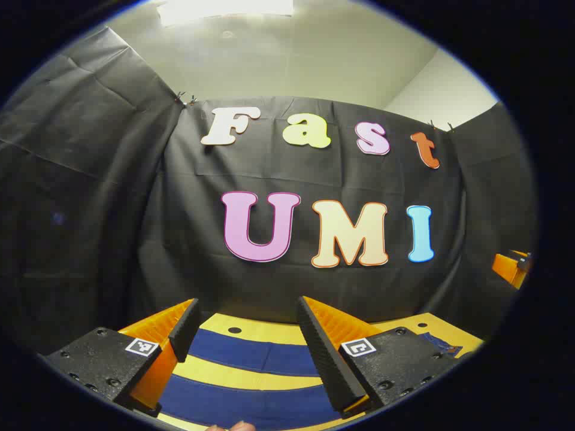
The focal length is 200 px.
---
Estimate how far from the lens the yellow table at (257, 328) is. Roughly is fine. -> around 66 cm
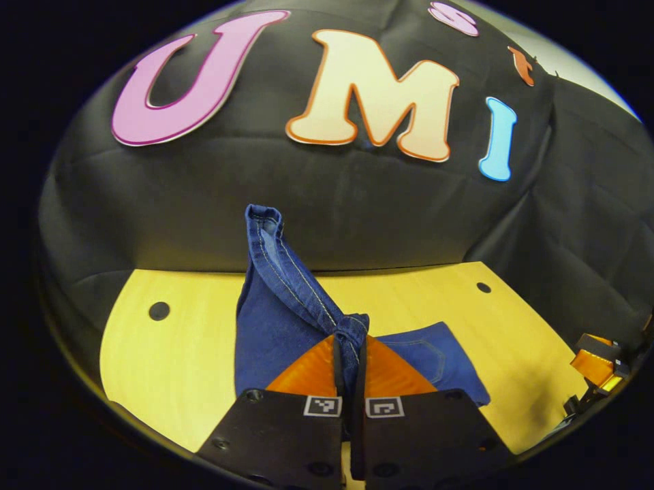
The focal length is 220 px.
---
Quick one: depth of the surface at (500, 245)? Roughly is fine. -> around 60 cm
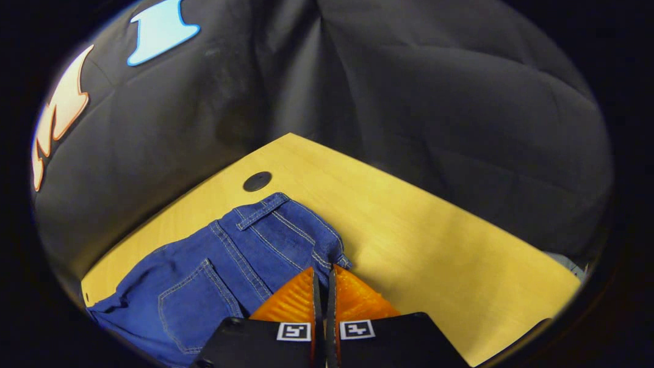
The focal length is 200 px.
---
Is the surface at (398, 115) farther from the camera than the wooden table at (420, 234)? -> yes
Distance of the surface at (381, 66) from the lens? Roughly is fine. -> around 40 cm
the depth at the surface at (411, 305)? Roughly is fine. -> around 14 cm
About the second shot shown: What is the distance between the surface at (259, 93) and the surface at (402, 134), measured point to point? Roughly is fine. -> around 26 cm
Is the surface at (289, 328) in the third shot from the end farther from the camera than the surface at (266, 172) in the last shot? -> yes
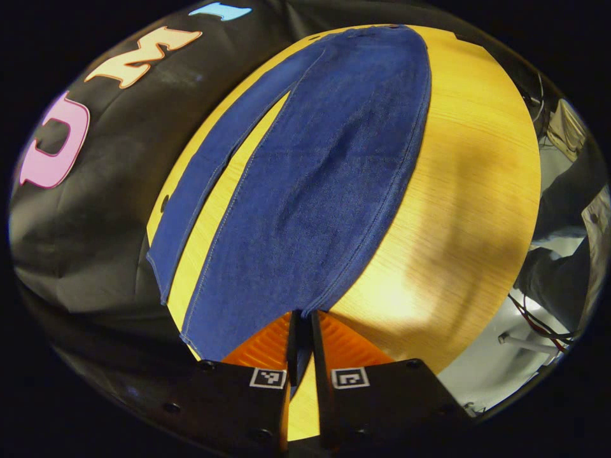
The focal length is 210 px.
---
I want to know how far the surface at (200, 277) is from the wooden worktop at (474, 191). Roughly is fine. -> around 29 cm
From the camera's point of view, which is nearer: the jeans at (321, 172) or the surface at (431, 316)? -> the surface at (431, 316)
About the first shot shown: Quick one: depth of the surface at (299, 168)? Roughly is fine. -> around 80 cm
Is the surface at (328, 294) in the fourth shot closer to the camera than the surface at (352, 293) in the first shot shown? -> yes
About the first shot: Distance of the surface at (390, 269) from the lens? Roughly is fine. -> around 73 cm
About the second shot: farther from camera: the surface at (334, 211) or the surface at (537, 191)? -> the surface at (537, 191)
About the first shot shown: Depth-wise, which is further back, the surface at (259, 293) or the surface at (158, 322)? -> the surface at (259, 293)
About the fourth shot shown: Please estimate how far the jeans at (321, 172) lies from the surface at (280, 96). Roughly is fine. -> around 22 cm
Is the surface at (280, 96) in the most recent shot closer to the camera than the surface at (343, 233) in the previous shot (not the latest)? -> no
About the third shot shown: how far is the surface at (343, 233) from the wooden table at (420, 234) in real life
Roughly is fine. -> around 9 cm
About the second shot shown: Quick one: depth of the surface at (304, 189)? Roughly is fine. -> around 36 cm
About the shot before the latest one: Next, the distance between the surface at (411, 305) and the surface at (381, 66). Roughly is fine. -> around 54 cm
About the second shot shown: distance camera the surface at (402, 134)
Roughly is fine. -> around 33 cm
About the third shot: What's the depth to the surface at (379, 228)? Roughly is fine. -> around 22 cm
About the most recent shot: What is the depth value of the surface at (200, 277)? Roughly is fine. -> around 23 cm
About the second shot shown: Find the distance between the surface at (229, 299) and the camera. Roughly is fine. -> around 40 cm
